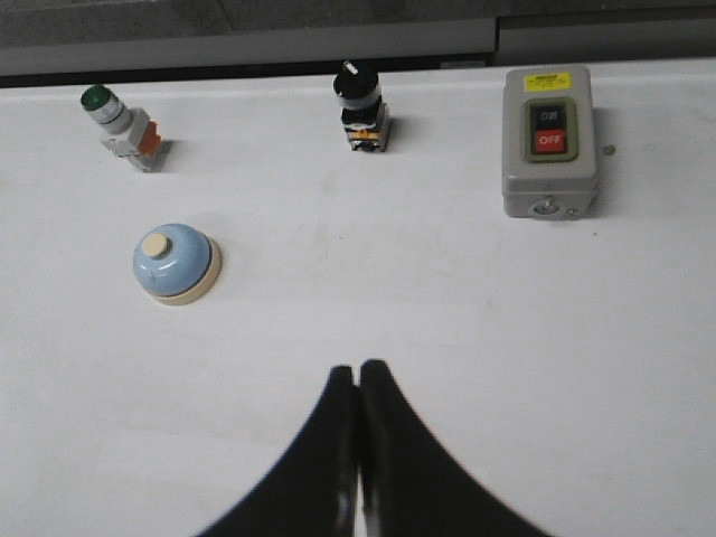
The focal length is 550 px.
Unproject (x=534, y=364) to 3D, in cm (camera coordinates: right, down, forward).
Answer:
(10.6, 6.6, 33.8)

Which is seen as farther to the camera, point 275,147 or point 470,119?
point 275,147

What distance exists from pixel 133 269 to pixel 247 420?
0.14 meters

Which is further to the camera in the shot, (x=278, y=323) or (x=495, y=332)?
(x=278, y=323)

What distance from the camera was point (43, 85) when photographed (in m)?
0.59

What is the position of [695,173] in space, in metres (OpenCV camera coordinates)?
(0.225, -0.056, 0.374)

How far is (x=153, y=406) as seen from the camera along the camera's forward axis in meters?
0.38

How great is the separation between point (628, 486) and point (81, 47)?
565mm

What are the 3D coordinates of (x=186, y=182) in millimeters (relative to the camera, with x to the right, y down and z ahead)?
(-150, -63, 469)

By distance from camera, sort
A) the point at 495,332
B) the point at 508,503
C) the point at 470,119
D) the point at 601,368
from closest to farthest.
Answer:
the point at 508,503, the point at 601,368, the point at 495,332, the point at 470,119

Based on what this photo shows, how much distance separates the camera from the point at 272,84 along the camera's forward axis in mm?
501

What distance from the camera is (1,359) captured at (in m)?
0.42

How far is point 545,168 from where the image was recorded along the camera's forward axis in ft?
1.13

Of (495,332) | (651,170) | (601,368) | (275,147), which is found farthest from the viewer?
(275,147)

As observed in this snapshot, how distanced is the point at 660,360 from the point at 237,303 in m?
0.28

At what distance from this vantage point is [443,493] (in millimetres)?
69

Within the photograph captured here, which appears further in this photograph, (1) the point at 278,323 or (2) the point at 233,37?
(2) the point at 233,37

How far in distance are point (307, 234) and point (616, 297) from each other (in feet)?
0.72

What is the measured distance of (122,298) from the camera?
428 mm

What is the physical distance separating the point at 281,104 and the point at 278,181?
0.08m

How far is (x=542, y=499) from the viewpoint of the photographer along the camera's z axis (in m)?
0.30

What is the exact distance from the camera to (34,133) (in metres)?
0.55

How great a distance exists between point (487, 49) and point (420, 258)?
0.626 feet
